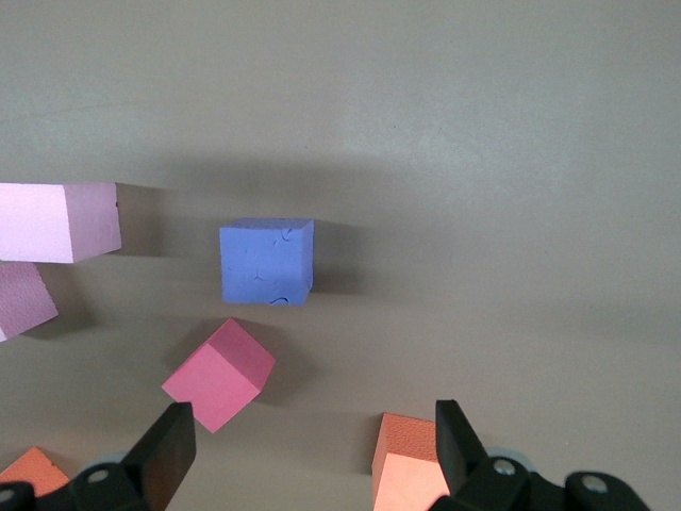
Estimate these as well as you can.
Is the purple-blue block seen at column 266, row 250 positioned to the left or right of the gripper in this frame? left
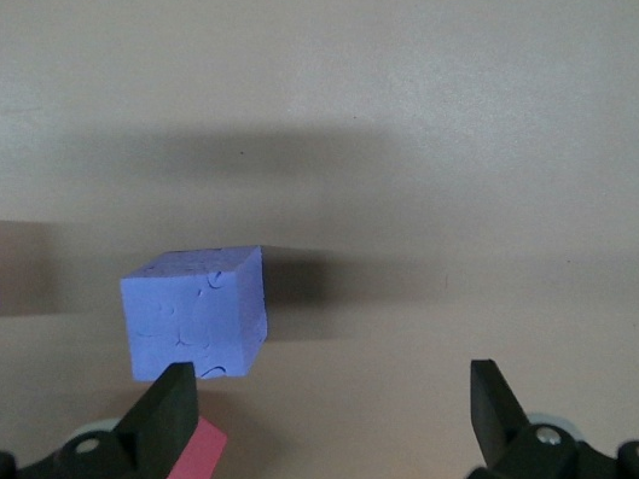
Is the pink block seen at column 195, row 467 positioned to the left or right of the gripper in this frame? left
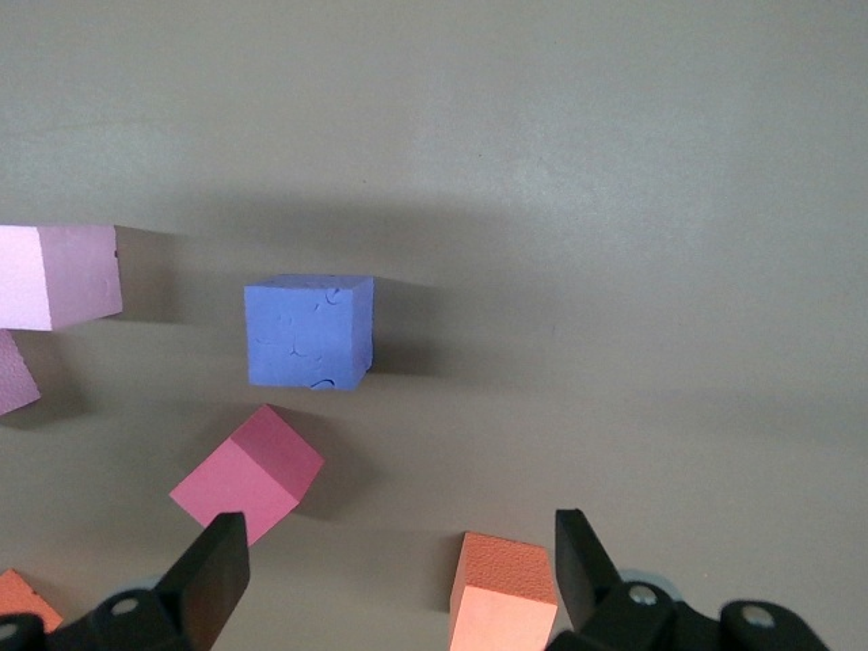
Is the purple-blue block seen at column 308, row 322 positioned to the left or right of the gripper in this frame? left
